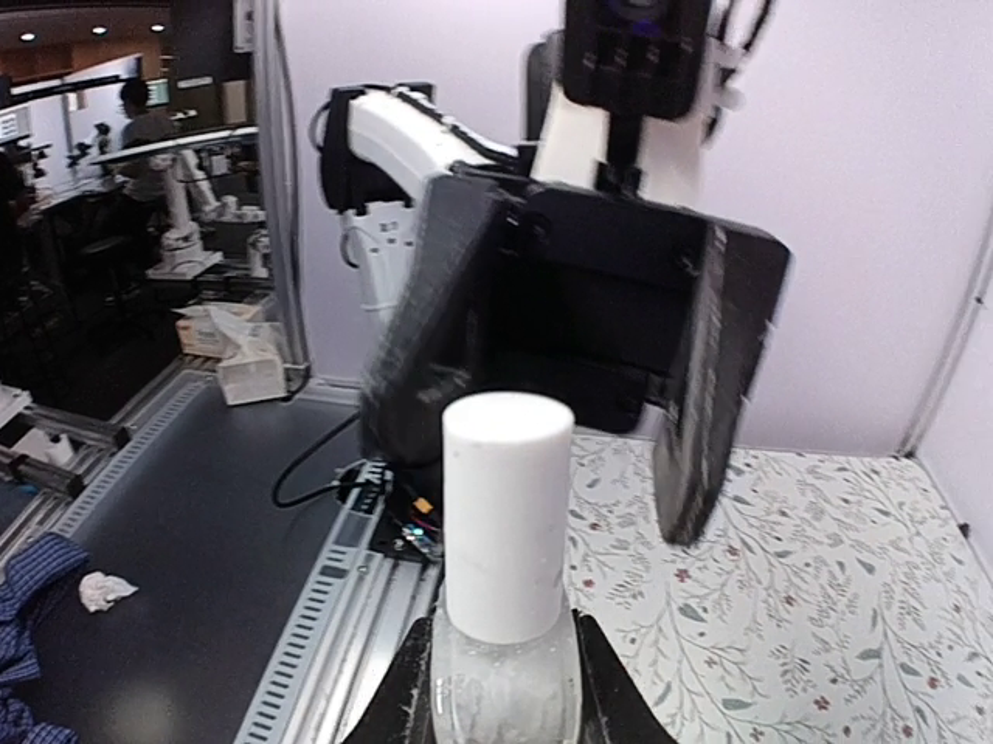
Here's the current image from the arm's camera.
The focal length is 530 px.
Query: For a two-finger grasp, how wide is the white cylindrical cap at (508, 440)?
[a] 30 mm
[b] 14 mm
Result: [b]
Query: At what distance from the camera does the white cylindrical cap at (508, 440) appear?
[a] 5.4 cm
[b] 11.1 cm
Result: [a]
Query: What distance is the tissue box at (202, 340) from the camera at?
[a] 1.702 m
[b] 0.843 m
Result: [b]
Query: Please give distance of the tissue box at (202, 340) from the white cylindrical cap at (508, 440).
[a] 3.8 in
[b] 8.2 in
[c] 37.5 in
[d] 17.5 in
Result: [c]
